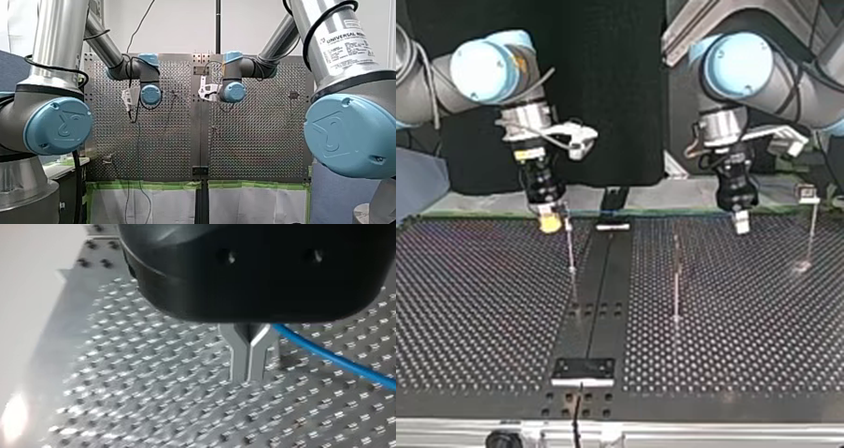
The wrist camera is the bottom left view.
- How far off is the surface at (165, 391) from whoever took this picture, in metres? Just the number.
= 0.366
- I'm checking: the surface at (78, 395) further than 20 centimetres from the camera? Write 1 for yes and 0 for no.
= 1
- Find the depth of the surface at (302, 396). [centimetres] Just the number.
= 33.4
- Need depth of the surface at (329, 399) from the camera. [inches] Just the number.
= 12.8
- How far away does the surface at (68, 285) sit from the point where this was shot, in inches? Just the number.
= 18.4
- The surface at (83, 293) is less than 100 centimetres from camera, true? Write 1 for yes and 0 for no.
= 1
